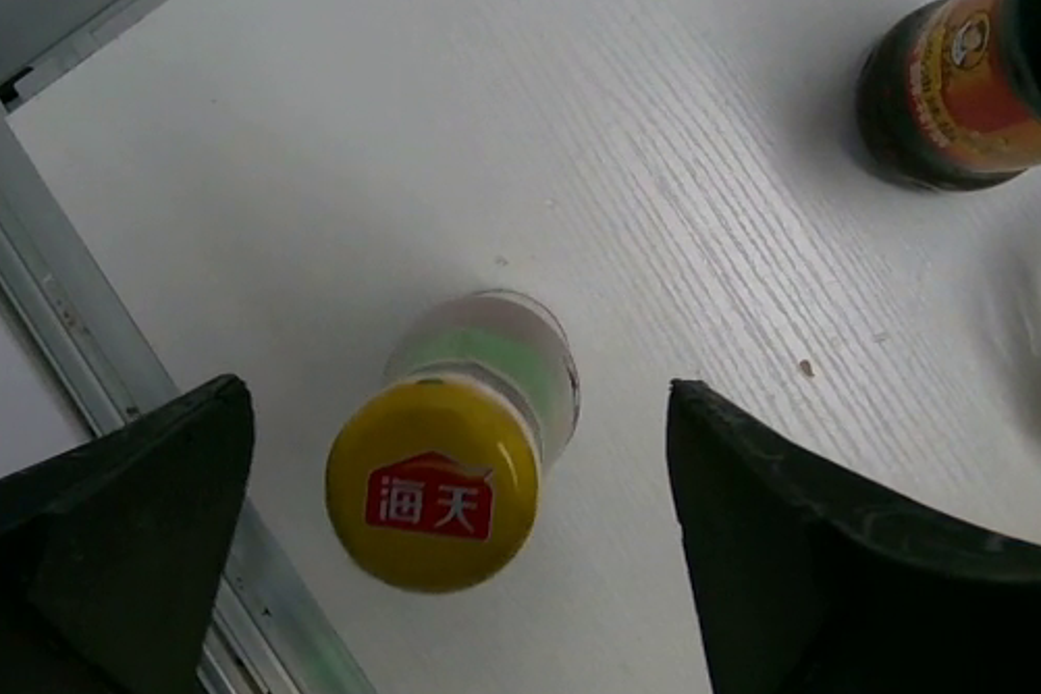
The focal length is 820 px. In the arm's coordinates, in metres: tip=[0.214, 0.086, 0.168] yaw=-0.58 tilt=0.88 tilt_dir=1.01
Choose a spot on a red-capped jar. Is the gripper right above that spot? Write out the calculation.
Red-capped jar: at (1029, 69)
Going straight down, the gripper lands at: (455, 396)
Gap right in the picture ≈ 0.130 m
Gap up in the picture ≈ 0.071 m
Picture right, in the arm's axes = (cos(yaw), sin(yaw)) = (cos(-0.58), sin(-0.58)) = (0.836, -0.548)
Picture up, in the arm's axes = (-sin(yaw), cos(yaw)) = (0.548, 0.836)
Move = gap right × picture right + gap up × picture up = 0.130 × (0.836, -0.548) + 0.071 × (0.548, 0.836) = (0.148, -0.012) m
Target = tip + move = (0.214, 0.086) + (0.148, -0.012) = (0.362, 0.074) m
Length of the move = √(0.148² + (-0.012)²) = 0.148 m
Lined up (within 0.02 m)? 0.148 ≥ 0.02, so no
